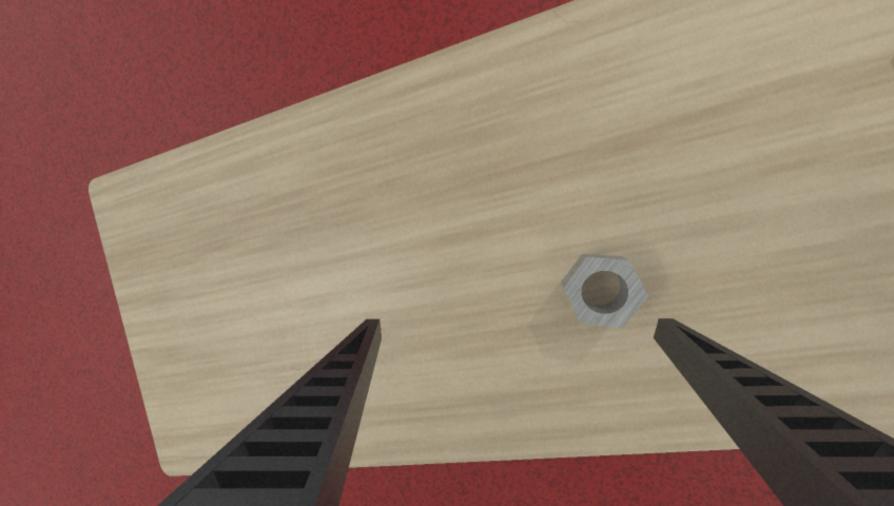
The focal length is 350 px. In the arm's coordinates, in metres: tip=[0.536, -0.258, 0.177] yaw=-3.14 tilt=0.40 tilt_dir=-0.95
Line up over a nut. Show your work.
Nut: at (614, 308)
Where the gripper would land: (525, 280)
Error right in the image ≈ 0.042 m
Error up in the image ≈ -0.010 m
Image right, in the arm's axes = (cos(yaw), sin(yaw)) = (cos(-3.14), sin(-3.14)) = (-1.000, -0.002)
Image up, in the arm's axes = (-sin(yaw), cos(yaw)) = (0.002, -1.000)
Move = error right × image right + error up × image up = 0.042 × (-1.000, -0.002) + (-0.010) × (0.002, -1.000) = (-0.042, 0.010) m
New position = tip + move = (0.536, -0.258) + (-0.042, 0.010) = (0.494, -0.248) m
Length of the move = √((-0.042)² + 0.010²) = 0.043 m
Lined up already (within 0.02 m)? 0.043 ≥ 0.02, so no
